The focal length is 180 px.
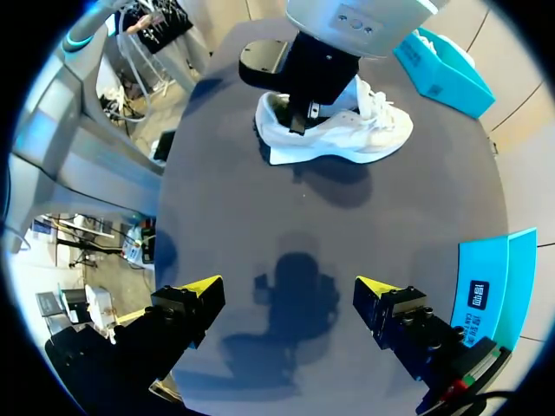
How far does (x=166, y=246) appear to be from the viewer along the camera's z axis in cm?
30.0

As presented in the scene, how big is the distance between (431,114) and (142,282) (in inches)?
75.91

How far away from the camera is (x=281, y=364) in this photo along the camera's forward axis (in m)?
0.248

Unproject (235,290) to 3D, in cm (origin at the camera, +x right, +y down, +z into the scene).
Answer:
(-9.2, 13.1, 27.9)

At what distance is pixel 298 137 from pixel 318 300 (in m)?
0.251

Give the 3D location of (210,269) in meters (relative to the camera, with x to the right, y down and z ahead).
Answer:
(-0.139, 0.098, 0.289)

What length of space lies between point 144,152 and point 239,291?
1827 mm

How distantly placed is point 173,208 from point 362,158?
373 millimetres

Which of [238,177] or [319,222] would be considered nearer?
[319,222]

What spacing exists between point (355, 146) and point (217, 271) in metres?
0.310

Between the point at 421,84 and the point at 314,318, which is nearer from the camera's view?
the point at 314,318

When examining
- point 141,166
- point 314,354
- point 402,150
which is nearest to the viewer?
point 314,354

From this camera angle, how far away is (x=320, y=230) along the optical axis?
28.9cm

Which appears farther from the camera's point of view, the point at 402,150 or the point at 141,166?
the point at 141,166

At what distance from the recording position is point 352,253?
10.97 inches

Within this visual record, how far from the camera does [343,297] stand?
0.266 metres

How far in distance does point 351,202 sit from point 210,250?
0.257 meters

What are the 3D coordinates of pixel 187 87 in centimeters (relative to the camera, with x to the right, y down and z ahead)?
(-82.2, -101.1, 104.1)

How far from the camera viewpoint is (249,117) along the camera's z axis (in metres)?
0.341

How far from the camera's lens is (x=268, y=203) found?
30.3 cm

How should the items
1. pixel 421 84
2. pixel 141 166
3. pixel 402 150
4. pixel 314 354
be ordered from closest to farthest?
pixel 314 354, pixel 402 150, pixel 421 84, pixel 141 166

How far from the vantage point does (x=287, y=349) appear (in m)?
0.254

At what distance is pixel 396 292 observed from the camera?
0.080 meters
